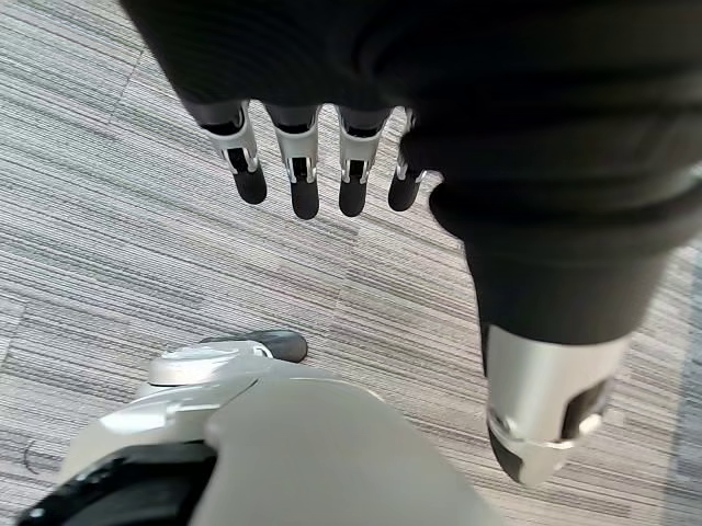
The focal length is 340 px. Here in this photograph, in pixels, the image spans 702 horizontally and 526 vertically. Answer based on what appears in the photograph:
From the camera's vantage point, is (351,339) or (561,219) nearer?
(561,219)

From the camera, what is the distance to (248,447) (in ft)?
0.37

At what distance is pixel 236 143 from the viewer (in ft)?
0.44

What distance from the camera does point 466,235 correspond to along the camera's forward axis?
0.212 feet

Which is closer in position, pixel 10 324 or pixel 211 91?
pixel 211 91

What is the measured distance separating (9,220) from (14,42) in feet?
0.91

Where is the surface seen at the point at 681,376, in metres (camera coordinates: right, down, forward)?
(0.774, 0.225, 0.820)

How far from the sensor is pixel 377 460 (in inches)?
5.48

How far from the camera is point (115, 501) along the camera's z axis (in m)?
0.09

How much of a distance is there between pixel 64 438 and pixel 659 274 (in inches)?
26.49

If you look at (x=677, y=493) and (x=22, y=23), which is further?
(x=677, y=493)

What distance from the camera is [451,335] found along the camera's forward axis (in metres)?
0.65

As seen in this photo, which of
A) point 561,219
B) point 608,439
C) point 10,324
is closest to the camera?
point 561,219

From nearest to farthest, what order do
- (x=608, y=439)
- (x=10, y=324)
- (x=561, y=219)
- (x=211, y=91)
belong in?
(x=561, y=219) → (x=211, y=91) → (x=10, y=324) → (x=608, y=439)

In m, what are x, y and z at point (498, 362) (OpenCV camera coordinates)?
(0.033, 0.019, 0.081)

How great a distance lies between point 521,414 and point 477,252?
4.5cm

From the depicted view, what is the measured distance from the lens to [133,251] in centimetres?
52.5

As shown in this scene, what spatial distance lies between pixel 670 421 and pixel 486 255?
1064 millimetres

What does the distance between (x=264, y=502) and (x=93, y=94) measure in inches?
26.69

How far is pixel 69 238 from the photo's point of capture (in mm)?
506

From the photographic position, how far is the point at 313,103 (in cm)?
7.5

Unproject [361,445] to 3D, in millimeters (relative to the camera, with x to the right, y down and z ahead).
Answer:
(1, 66, 140)
